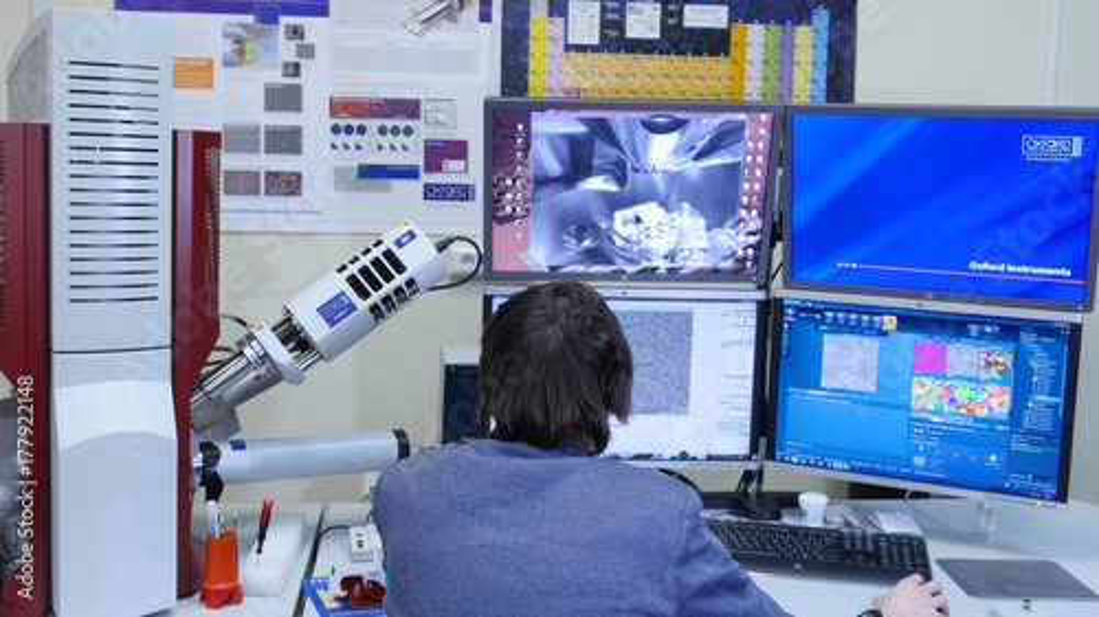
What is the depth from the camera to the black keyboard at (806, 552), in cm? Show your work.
Opposite edges: (722, 543), (930, 562)
Actual size across the view ≈ 34.4 cm
Size in the image = √((930 - 722)² + (562 - 543)²) = 209 px
Focal length ≈ 1100 px
Depth = focal length · actual size / size in the image = 1100 · 34.4 / 209 = 181.1 cm
